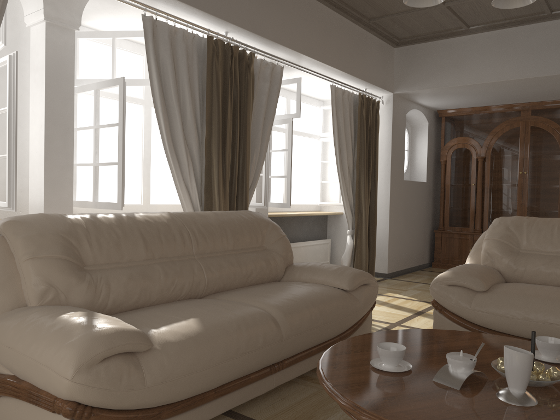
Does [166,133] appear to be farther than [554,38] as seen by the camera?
No

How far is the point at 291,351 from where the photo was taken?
236cm

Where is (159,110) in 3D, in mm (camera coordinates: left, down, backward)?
(840, -698, -3393)

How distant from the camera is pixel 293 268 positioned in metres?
3.20

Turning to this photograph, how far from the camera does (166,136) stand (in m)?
3.45

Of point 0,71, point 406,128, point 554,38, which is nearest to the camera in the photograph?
point 0,71

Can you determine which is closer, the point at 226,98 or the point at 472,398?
the point at 472,398

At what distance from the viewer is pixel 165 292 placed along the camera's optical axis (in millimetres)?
2393

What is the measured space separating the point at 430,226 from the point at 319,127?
7.41 feet

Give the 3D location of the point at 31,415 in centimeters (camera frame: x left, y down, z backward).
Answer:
(84, 69, -164)

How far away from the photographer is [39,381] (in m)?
1.58

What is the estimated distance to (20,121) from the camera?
11.0ft

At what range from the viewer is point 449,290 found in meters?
3.07

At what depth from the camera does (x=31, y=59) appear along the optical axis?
3.21m

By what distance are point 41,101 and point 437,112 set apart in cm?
569

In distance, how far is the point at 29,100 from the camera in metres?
3.23

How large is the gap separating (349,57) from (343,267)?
284 centimetres

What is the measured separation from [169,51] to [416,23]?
9.99ft

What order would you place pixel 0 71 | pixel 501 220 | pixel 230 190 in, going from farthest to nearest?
1. pixel 230 190
2. pixel 501 220
3. pixel 0 71

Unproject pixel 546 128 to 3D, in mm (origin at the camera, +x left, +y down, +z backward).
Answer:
(-3430, -1047, -6252)

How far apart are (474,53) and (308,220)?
2730 mm

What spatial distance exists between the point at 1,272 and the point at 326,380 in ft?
4.51

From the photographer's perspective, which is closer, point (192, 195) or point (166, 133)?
point (166, 133)
